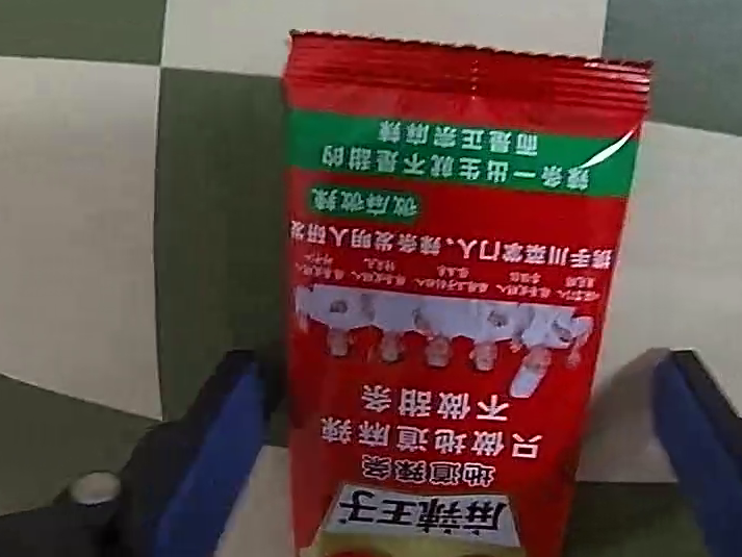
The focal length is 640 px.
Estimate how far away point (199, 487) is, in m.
0.080
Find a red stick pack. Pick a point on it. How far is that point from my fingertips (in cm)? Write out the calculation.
Where the fingertips would meet: at (456, 351), depth ≈ 13.1 cm
Red stick pack: at (456, 186), depth ≈ 9.8 cm
Forward = object depth − fingertip depth = 9.8 − 13.1 = -3.3 cm
Right of the fingertips ≈ 0.0 cm
Down from the fingertips ≈ -3.4 cm
Distance = √(forward² + right² + down²) = √((-3.3)² + 0.0² + (-3.4)²) = 4.7 cm
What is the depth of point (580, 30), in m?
0.104
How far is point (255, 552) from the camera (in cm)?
12.2
